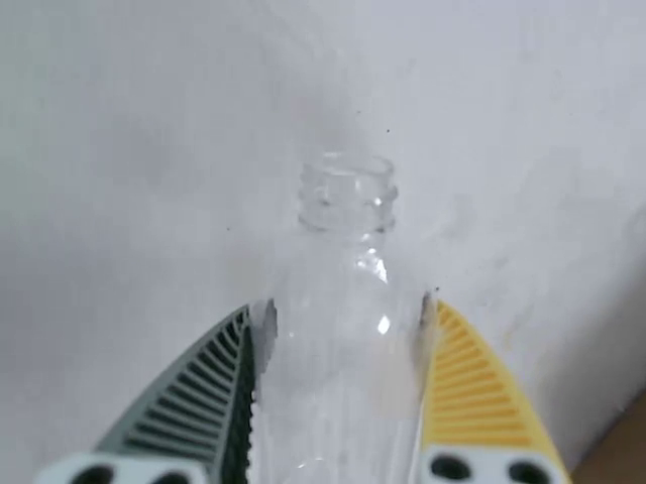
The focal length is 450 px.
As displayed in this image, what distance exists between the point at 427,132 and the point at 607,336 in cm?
10.5

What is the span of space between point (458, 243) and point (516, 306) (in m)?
0.03

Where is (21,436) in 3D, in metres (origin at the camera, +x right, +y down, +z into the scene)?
(-0.108, 0.069, 0.163)

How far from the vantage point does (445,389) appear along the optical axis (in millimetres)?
104

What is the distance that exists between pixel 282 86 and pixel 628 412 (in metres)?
0.18

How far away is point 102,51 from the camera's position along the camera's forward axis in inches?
5.89

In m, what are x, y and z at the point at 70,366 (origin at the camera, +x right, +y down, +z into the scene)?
(-0.090, 0.043, 0.161)

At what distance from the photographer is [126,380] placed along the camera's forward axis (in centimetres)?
16.3

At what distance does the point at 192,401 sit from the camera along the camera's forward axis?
93 mm

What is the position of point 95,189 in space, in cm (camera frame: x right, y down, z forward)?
(-7.7, -1.8, 15.5)

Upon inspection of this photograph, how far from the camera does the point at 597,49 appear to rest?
0.16 metres

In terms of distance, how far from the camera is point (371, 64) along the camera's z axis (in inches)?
6.18

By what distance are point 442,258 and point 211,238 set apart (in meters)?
0.08

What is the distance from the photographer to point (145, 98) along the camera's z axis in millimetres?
152

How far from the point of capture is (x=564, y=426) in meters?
0.18

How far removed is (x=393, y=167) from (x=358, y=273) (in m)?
0.04

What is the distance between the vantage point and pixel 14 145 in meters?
0.15

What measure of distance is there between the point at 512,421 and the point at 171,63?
0.14 m
